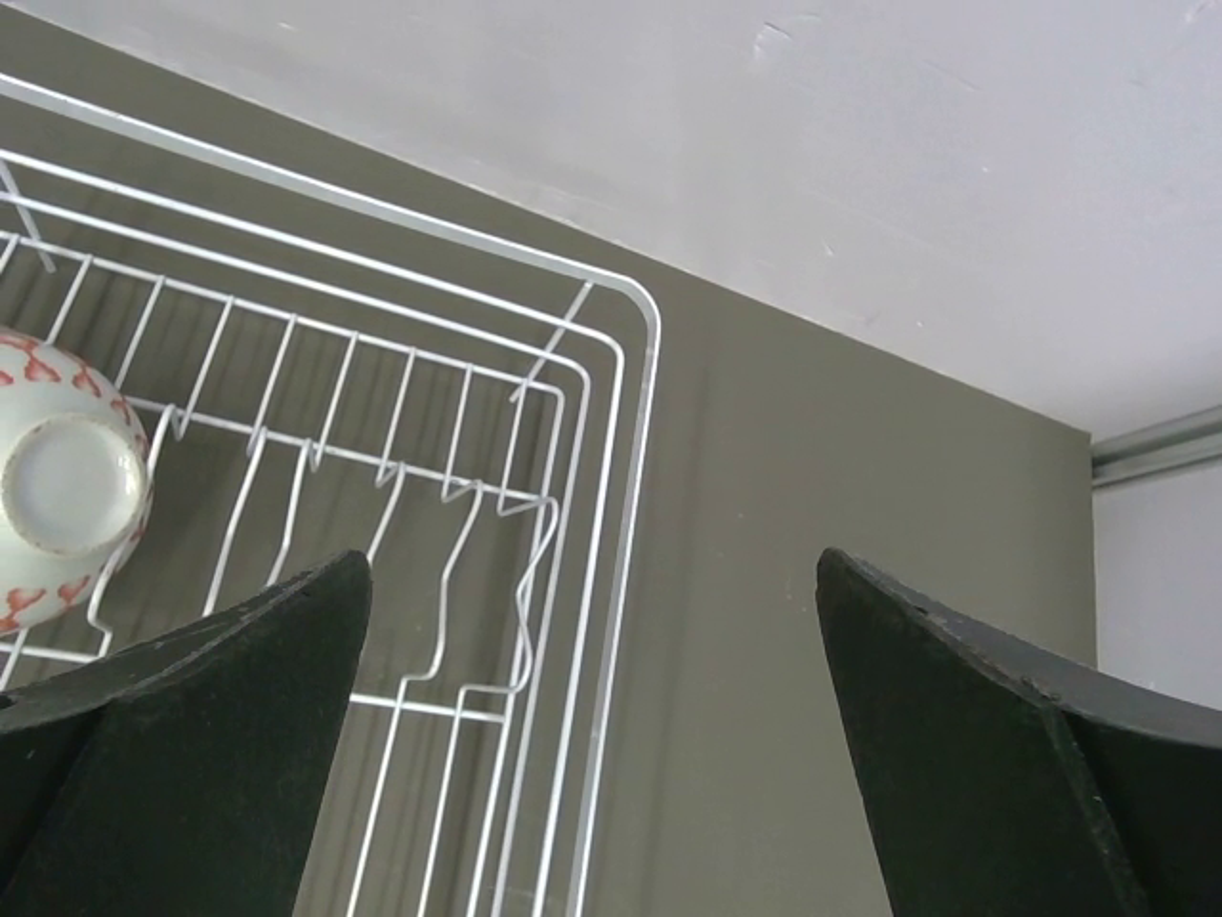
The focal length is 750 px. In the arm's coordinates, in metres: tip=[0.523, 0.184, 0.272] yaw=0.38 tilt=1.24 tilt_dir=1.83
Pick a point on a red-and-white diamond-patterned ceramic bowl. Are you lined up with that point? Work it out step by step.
Red-and-white diamond-patterned ceramic bowl: at (73, 444)
Where the gripper would land if it went straight down: (435, 661)
Error right in the image: about -0.136 m
Error up in the image: about 0.059 m
Image right, in the arm's axes = (cos(yaw), sin(yaw)) = (cos(0.38), sin(0.38)) = (0.929, 0.371)
Image up, in the arm's axes = (-sin(yaw), cos(yaw)) = (-0.371, 0.929)
Move = error right * image right + error up * image up = -0.136 * (0.929, 0.371) + 0.059 * (-0.371, 0.929) = (-0.148, 0.004) m
Goal = tip + move = (0.523, 0.184) + (-0.148, 0.004) = (0.375, 0.188) m
Length of the move = sqrt((-0.148)^2 + 0.004^2) = 0.148 m
Lined up (within 0.02 m)? 0.148 >= 0.02, so no
